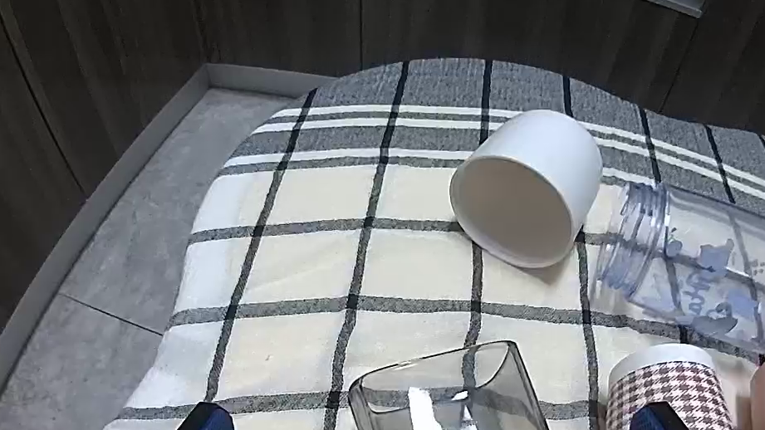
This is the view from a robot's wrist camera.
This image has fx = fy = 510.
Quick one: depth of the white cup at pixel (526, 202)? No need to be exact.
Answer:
24 centimeters
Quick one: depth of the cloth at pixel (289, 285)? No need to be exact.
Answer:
25 centimeters
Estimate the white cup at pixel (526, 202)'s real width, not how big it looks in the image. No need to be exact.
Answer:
8 centimeters
